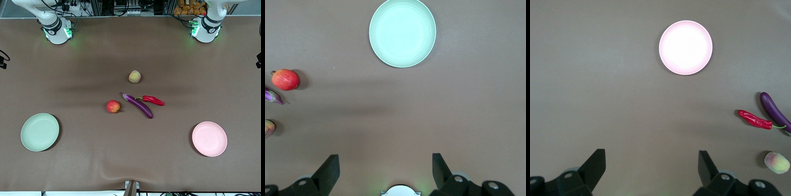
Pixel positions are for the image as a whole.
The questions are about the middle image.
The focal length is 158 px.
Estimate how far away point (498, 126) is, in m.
0.624
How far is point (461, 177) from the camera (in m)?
0.103
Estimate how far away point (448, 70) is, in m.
0.576
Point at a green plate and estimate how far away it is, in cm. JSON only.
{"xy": [402, 33], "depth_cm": 54.5}
